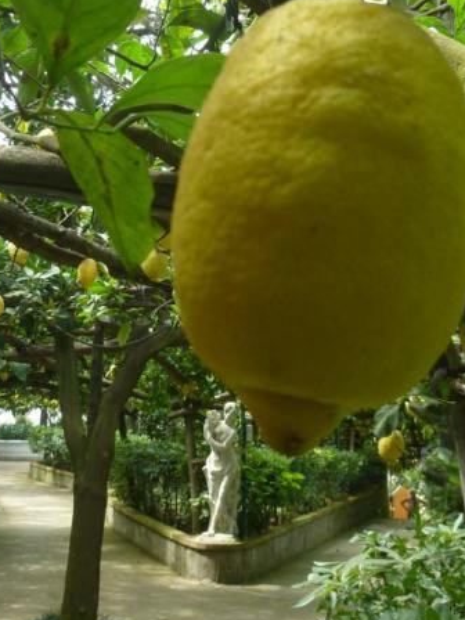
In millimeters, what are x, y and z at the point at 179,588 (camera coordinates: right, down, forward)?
(-544, 2759, 9239)

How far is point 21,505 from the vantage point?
15.7 meters

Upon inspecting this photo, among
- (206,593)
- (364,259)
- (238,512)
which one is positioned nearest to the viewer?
(364,259)

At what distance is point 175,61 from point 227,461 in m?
9.26

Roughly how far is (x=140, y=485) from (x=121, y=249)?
40.0 feet

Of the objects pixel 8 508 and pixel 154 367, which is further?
pixel 8 508

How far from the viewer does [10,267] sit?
20.0ft

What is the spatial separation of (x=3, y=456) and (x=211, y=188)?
31194 millimetres

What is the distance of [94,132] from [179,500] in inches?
457

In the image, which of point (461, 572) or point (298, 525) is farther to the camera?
point (298, 525)

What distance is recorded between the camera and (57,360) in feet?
25.5

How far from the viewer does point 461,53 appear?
55.9 inches

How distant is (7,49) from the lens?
976mm

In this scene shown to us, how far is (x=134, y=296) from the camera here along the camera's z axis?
4.24 meters

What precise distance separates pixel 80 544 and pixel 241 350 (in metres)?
7.10

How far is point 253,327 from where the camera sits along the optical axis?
0.35 meters

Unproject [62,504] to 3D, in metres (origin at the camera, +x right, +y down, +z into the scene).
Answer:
(-3.01, 3.43, 16.12)

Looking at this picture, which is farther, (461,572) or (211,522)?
(211,522)

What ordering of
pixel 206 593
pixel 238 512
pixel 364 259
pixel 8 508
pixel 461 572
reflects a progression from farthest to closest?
pixel 8 508 > pixel 238 512 > pixel 206 593 > pixel 461 572 > pixel 364 259

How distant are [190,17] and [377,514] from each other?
14027 millimetres

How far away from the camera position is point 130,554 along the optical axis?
11.2 meters

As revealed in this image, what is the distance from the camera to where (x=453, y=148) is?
0.36 metres

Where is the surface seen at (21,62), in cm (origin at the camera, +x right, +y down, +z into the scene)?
(-24, -28, 98)
